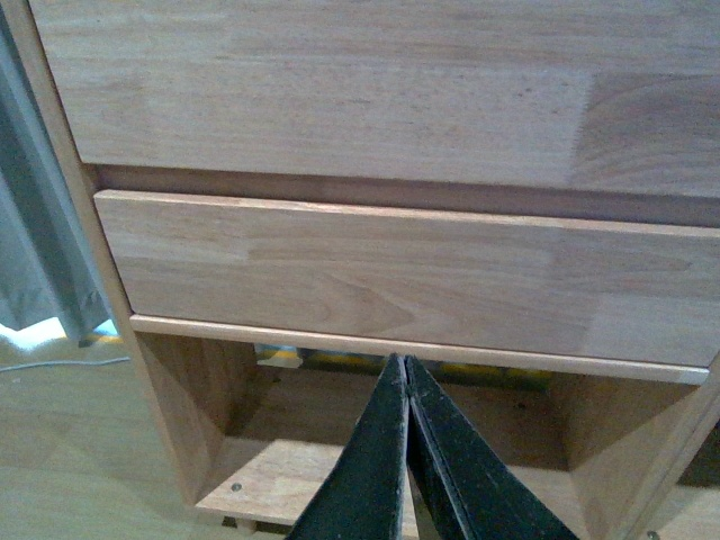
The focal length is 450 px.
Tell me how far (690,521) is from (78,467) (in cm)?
102.8

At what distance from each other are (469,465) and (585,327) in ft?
1.206

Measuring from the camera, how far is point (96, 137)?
1.155ft

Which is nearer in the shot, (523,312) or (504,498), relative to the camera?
(504,498)

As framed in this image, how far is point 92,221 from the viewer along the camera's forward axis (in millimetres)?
394

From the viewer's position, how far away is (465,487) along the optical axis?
0.063 metres

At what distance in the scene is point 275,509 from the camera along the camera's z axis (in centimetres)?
64.9

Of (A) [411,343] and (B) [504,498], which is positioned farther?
(A) [411,343]

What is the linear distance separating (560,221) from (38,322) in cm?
126.9

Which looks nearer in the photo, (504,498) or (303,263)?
(504,498)

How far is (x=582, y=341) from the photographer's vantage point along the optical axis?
397 mm

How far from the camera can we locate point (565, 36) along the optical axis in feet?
0.895

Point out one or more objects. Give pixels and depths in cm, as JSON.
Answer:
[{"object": "grey curtain", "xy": [35, 246], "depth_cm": 93.6}]

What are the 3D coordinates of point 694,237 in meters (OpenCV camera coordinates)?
(0.249, -0.029, 0.331)

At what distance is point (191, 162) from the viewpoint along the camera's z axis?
35.2 centimetres

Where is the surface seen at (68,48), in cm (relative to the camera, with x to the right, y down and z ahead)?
(-20.8, -16.2, 31.7)

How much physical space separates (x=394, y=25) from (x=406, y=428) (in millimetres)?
275

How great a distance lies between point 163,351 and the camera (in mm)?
524
